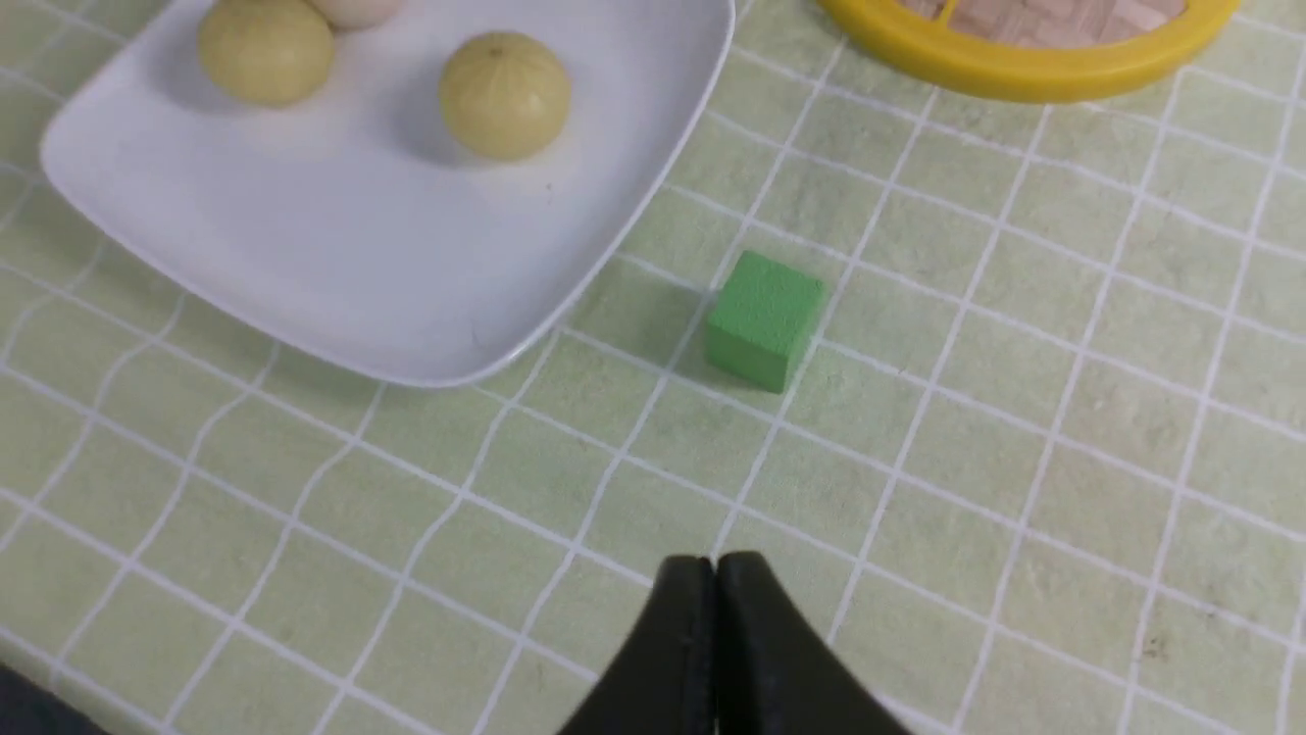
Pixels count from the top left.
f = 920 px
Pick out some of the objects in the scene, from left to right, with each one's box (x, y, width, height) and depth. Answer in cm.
1. white tray: [41, 0, 694, 388], 39.6 cm
2. green cube: [706, 251, 120, 142], 33.9 cm
3. yellow basket: [817, 0, 422, 103], 41.4 cm

